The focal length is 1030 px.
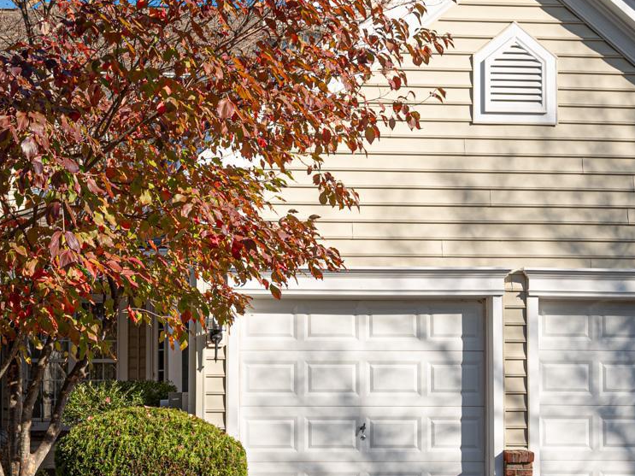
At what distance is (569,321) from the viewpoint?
1120 centimetres

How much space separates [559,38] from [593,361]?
140 inches

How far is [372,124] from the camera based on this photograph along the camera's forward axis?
803cm

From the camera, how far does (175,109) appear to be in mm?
5960

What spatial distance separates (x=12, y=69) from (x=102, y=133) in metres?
0.73

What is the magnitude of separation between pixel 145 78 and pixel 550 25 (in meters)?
6.78

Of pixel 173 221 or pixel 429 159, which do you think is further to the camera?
pixel 429 159

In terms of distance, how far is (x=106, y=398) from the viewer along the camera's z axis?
1345 centimetres

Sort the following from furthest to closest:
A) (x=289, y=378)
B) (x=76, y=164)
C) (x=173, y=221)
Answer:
(x=289, y=378), (x=173, y=221), (x=76, y=164)

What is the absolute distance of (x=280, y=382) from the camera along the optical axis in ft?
35.8

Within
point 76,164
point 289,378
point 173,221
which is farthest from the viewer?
point 289,378

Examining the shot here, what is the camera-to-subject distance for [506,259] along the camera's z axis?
11.1 meters

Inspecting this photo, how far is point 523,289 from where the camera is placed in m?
11.1

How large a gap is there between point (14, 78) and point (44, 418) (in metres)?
12.2

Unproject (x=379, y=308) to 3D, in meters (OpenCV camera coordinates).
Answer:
(0.66, 0.76, 11.08)

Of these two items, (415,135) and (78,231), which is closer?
(78,231)

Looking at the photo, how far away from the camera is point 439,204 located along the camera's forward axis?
438 inches

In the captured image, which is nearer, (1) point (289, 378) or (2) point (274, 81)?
(2) point (274, 81)

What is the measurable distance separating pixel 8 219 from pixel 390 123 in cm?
327

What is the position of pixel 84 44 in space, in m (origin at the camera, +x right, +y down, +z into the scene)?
(-1.44, -1.19, 6.42)

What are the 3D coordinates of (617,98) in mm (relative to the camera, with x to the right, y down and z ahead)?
(3298, -1530, 11356)

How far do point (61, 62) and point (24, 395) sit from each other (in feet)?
9.68

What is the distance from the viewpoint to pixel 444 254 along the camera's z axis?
11052mm
